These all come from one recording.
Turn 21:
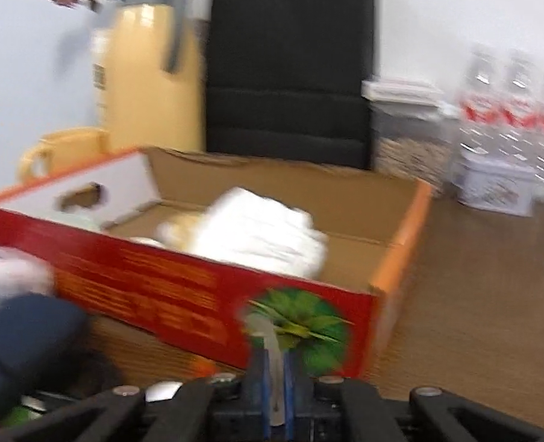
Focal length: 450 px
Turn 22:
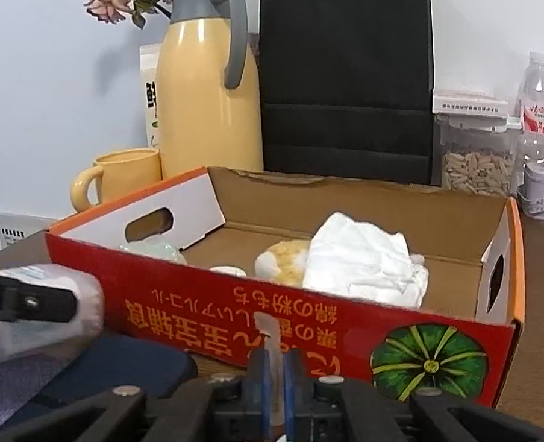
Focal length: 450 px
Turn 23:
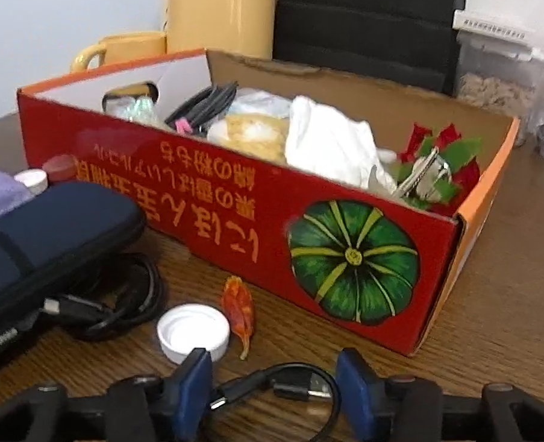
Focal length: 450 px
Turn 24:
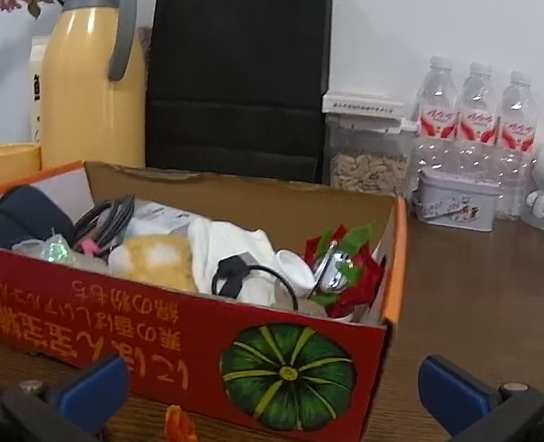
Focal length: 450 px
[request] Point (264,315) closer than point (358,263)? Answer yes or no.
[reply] yes
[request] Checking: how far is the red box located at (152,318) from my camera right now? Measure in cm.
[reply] 19.2
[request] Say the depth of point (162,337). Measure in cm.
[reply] 19.4
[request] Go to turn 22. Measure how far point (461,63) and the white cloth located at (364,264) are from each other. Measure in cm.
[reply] 51.3
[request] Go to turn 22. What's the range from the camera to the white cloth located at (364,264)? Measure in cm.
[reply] 27.1
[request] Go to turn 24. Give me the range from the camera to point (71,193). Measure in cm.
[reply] 42.9
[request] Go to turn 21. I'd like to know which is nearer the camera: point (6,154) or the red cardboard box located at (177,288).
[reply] red cardboard box located at (177,288)
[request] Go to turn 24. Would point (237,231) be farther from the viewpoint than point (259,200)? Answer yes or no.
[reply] no
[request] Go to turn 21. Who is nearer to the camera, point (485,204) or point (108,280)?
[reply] point (108,280)
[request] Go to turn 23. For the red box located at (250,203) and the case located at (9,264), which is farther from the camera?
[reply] red box
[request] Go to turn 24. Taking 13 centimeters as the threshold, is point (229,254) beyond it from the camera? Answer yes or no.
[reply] yes
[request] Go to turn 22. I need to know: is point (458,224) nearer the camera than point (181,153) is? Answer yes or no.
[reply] yes
